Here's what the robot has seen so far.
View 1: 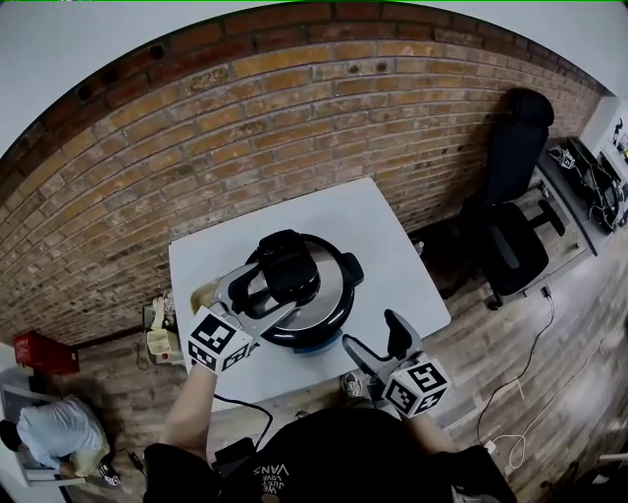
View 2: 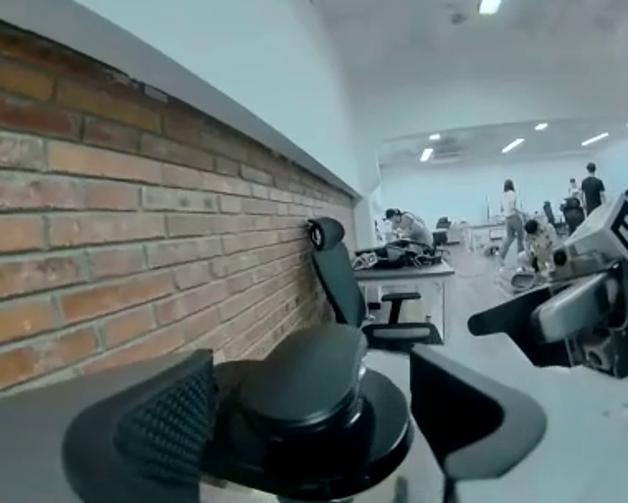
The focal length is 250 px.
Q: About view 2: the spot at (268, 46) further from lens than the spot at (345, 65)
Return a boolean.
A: false
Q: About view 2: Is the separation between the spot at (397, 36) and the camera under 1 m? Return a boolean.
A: false
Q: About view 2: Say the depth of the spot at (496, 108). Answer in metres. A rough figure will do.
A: 2.2 m
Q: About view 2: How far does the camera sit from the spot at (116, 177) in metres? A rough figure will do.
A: 0.4 m
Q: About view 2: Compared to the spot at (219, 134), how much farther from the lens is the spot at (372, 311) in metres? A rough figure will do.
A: 2.3 m
